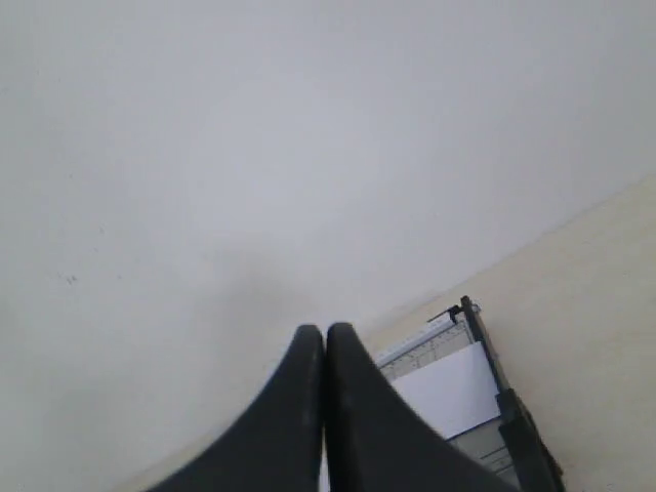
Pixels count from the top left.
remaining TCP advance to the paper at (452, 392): 26.6 cm
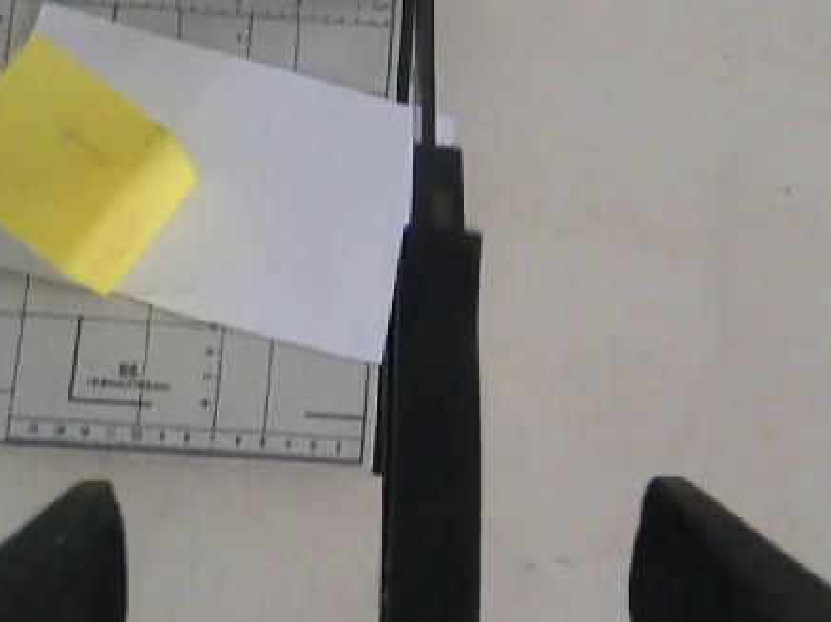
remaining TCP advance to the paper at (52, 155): 22.3 cm
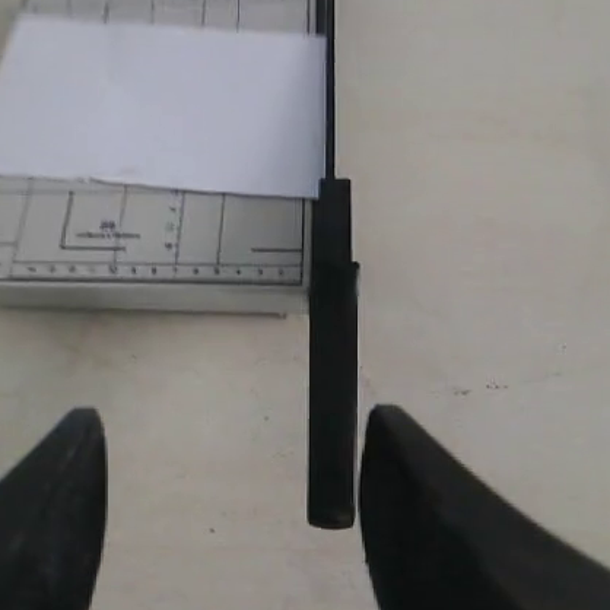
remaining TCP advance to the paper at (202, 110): 28.3 cm
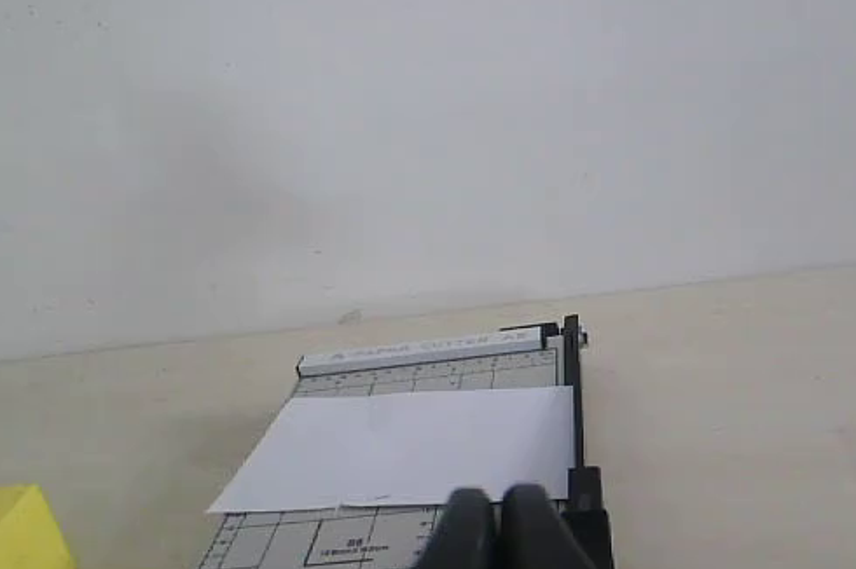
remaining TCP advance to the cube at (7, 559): 26.2 cm
